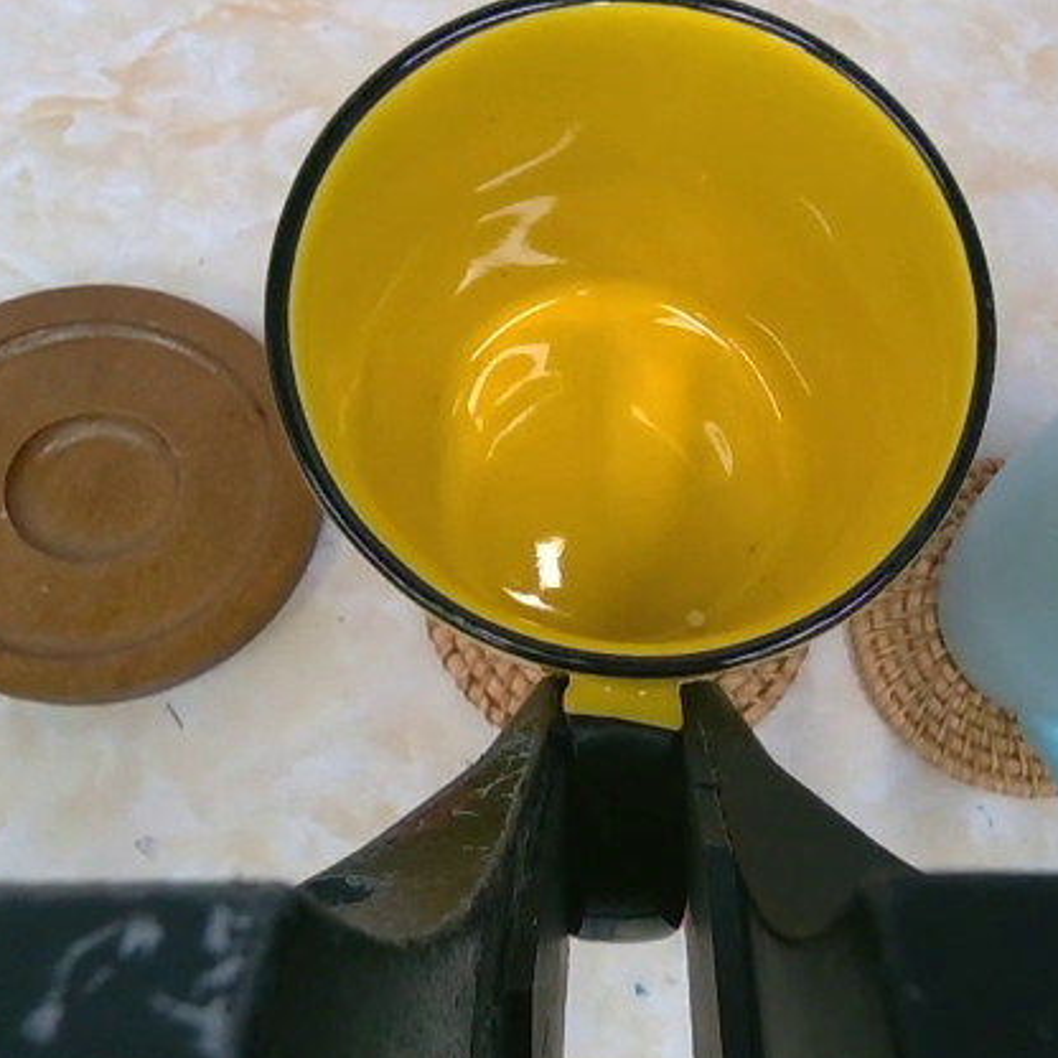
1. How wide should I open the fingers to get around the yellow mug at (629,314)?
92 mm.
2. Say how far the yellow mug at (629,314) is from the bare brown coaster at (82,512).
156 mm.
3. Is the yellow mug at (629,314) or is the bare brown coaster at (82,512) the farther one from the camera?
The bare brown coaster.
